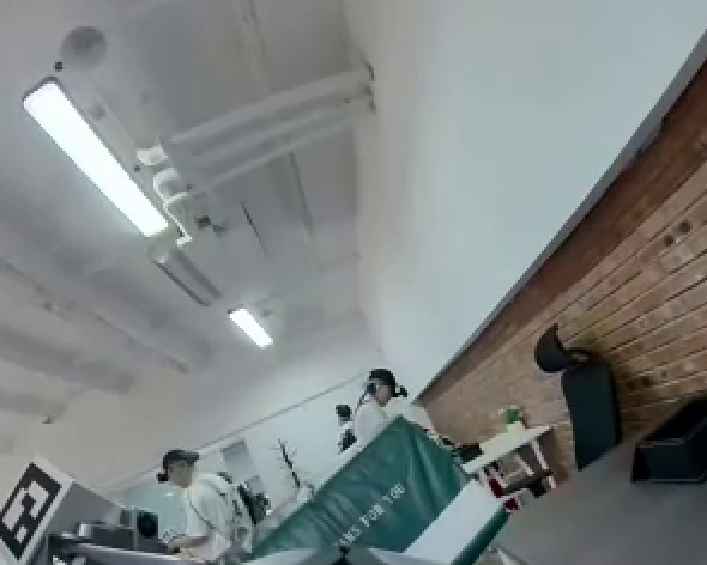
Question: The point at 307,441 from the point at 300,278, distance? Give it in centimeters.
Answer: 242.7 cm

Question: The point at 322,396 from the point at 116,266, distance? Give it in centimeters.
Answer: 325.3 cm

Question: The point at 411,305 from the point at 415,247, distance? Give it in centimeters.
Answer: 73.0 cm

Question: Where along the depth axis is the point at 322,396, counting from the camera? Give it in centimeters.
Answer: 508.7 cm

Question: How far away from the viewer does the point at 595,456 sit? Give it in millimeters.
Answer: 1118 mm

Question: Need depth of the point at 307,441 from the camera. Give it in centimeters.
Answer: 484.9 cm

